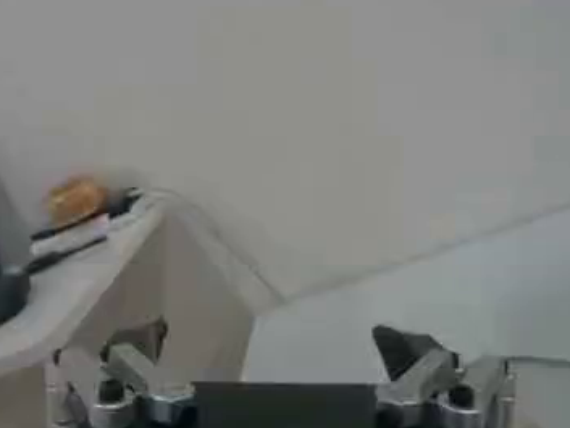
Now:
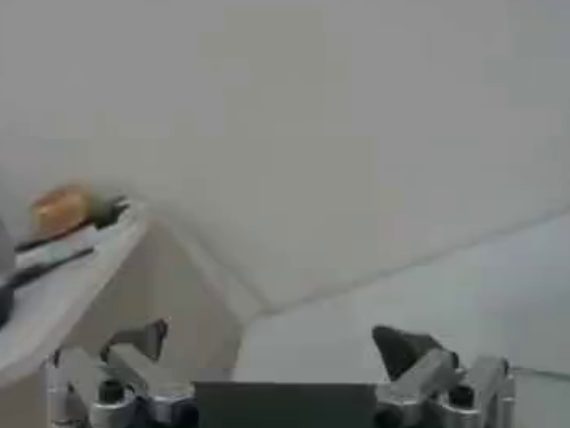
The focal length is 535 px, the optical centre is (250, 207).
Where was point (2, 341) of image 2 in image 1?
[18, 326]
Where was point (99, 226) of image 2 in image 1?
[111, 216]
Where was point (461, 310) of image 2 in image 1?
[471, 301]
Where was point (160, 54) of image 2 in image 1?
[173, 44]
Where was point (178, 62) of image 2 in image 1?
[190, 52]
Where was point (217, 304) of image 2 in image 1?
[228, 293]
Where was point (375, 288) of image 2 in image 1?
[385, 278]
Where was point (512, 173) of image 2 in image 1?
[525, 164]
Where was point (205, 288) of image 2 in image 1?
[217, 277]
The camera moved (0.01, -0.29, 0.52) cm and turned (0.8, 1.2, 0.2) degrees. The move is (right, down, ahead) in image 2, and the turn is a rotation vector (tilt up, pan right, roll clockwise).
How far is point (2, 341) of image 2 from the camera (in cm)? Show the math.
Same point in image 1: (18, 326)
Lens distortion: small
Corrected for the turn = (18, 326) rotated by (-0.8, -1.2, -0.2) degrees = (4, 336)
Disparity in y = 336 - 341 = -5 px, too small to triangulate
Depth by eye ~ 48.2 cm
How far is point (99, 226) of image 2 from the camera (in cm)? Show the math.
Same point in image 1: (111, 216)
Lens distortion: small
Corrected for the turn = (111, 216) rotated by (-0.8, -1.2, -0.2) degrees = (99, 224)
Disparity in y = 224 - 226 = -2 px, too small to triangulate
Depth by eye ~ 68.8 cm
